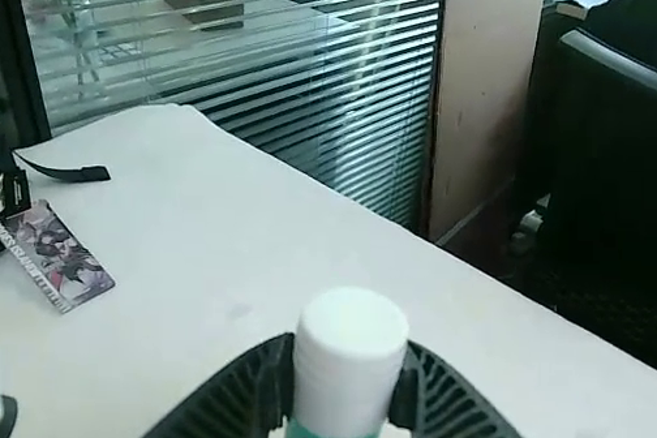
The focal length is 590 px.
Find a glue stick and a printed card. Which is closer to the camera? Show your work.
Glue stick: at (346, 377), depth ≈ 12.1 cm
Printed card: at (48, 253), depth ≈ 42.1 cm
Depths: 12.1 < 42.1
Answer: glue stick
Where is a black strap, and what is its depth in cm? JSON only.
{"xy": [61, 175], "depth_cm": 53.7}
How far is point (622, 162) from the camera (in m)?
0.629
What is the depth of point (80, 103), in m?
0.641
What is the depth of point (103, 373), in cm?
39.8
